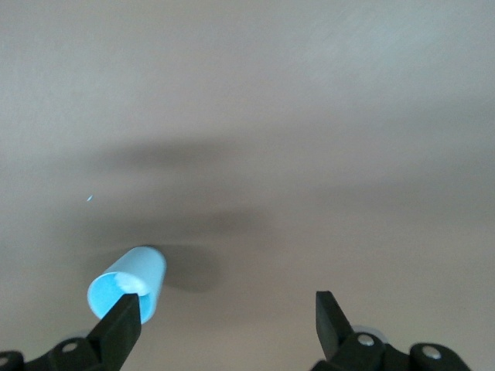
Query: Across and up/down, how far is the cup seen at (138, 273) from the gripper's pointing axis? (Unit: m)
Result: 0.117 left, 0.063 down
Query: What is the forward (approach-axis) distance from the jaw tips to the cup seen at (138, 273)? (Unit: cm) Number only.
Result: 17.7
